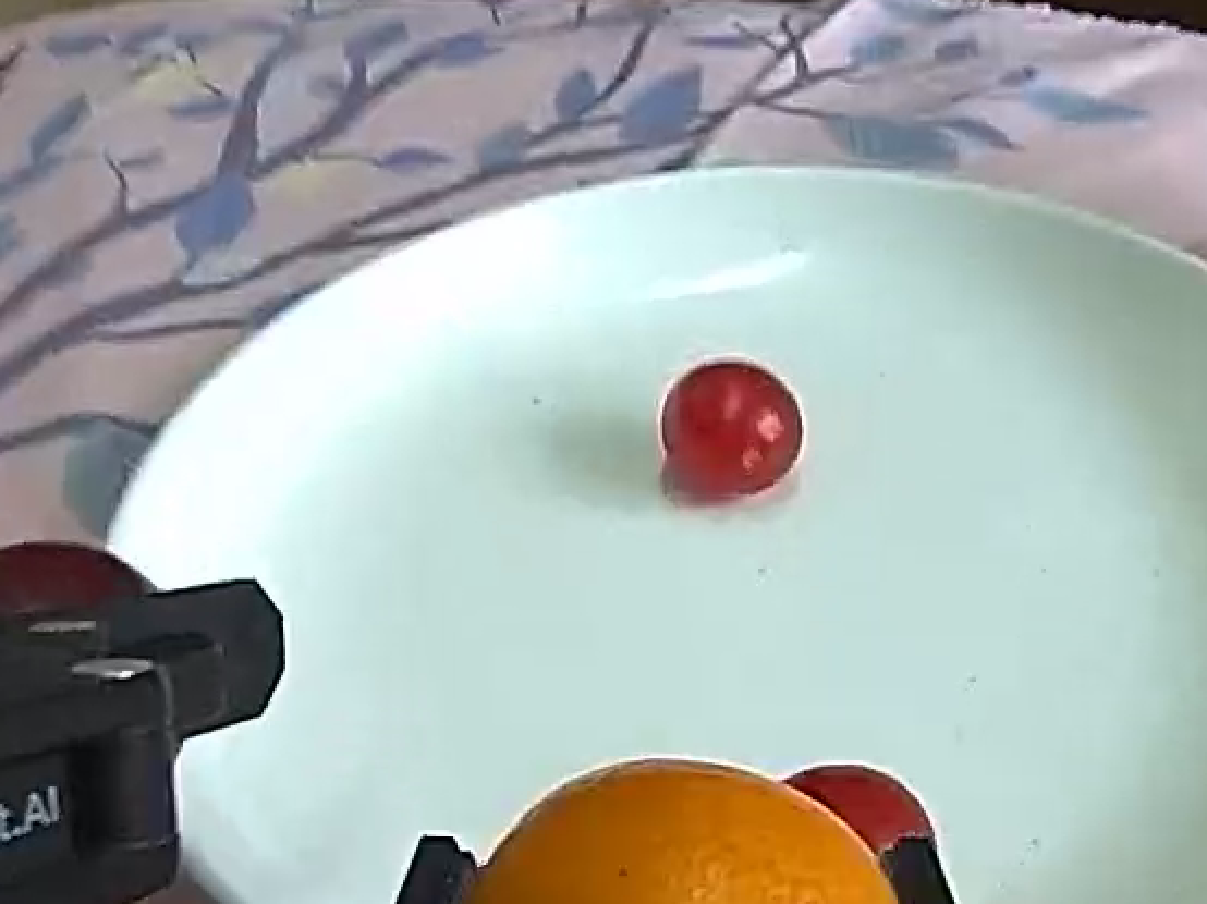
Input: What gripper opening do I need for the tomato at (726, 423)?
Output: Roughly 29 millimeters
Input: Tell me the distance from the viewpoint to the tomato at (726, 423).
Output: Roughly 273 millimeters
